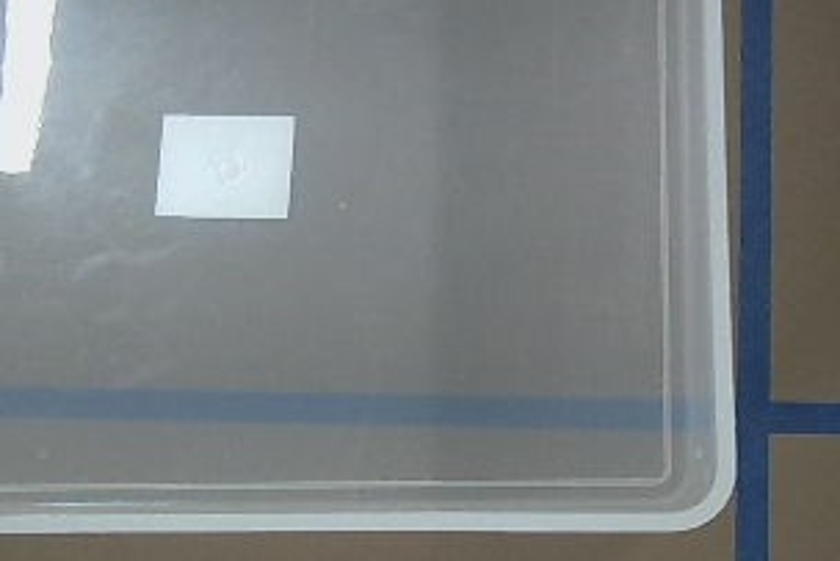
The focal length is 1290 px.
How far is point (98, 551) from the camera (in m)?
0.409
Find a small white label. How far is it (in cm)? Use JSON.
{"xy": [222, 164], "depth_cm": 42.2}
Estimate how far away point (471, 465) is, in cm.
40.4
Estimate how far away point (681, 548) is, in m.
0.395
